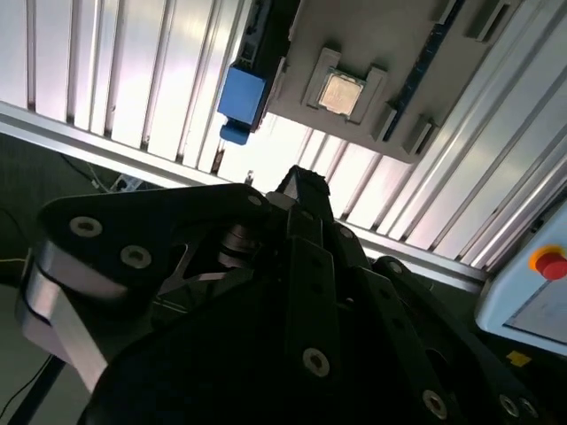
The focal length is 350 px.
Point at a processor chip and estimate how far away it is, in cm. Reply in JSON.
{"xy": [341, 90], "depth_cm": 32.3}
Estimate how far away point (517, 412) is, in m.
0.077
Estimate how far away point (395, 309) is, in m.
0.088
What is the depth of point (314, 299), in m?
0.080
